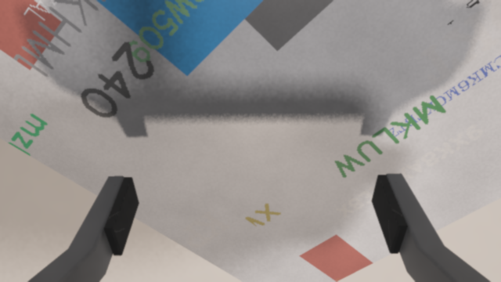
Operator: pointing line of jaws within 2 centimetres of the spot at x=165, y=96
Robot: nope
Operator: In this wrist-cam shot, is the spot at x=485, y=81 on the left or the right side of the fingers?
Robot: My answer: right.
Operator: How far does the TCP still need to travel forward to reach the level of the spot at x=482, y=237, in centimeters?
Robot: That'd be 5.2 centimetres.
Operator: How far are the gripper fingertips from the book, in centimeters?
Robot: 2.5 centimetres away.
